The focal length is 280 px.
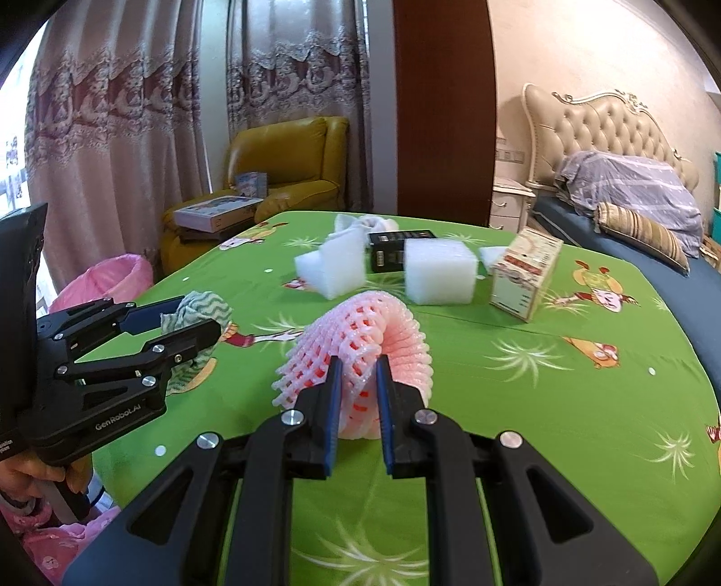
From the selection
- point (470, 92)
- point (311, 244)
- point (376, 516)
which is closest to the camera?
point (376, 516)

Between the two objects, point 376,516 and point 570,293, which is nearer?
point 376,516

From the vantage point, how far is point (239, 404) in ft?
0.61

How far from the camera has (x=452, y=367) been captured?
8.07 inches

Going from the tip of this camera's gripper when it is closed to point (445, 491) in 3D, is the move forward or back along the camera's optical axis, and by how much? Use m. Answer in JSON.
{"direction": "back", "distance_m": 0.081}

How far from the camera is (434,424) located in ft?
0.24

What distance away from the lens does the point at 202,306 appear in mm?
158

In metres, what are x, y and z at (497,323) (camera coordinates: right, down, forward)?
(0.132, 0.027, 0.244)

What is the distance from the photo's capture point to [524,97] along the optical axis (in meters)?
1.19

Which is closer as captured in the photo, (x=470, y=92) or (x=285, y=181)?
(x=470, y=92)

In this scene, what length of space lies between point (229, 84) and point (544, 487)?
7.624 ft

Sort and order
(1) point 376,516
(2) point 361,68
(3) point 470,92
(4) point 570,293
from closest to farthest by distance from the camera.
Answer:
(1) point 376,516 < (4) point 570,293 < (3) point 470,92 < (2) point 361,68

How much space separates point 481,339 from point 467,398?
6.8 centimetres

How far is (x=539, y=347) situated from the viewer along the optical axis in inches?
8.27

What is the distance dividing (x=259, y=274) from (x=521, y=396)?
0.33m

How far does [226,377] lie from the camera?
0.680ft

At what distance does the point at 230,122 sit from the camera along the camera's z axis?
158.8 cm

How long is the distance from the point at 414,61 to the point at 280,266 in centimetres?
63.7

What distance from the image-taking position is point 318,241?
0.44m

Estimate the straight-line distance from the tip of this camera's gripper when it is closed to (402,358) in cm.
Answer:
2.5

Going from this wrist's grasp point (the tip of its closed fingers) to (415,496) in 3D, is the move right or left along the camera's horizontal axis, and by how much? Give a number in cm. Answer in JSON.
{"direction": "right", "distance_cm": 3.0}

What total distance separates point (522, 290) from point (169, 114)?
1.84m

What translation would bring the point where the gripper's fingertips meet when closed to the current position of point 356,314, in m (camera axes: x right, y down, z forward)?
(-0.003, -0.027, 0.010)

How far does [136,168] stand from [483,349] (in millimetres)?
1685

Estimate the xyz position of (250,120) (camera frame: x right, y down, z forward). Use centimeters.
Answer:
(-81.5, -130.4, 165.0)

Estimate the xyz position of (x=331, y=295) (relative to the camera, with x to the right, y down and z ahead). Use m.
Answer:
(-0.030, 0.000, 0.291)
